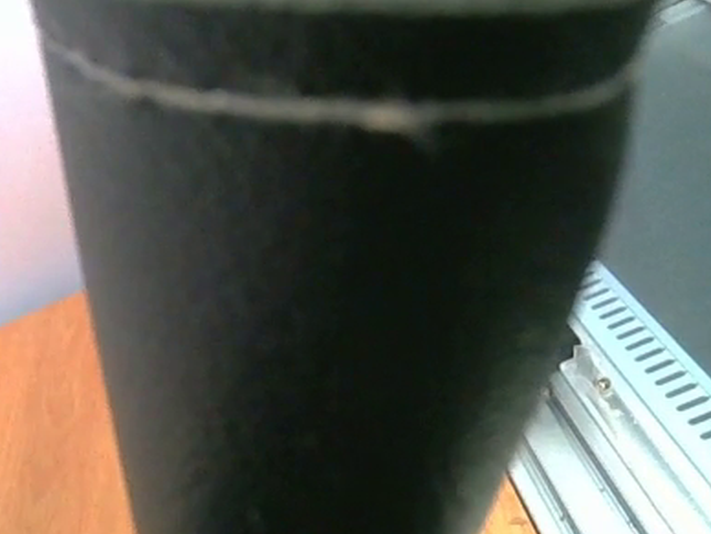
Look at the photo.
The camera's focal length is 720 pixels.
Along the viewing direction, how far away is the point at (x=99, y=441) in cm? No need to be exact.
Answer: 57
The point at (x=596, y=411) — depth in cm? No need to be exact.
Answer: 45
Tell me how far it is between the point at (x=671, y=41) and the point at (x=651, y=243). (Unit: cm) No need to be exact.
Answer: 31
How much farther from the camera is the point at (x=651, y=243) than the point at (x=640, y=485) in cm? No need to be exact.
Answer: 14
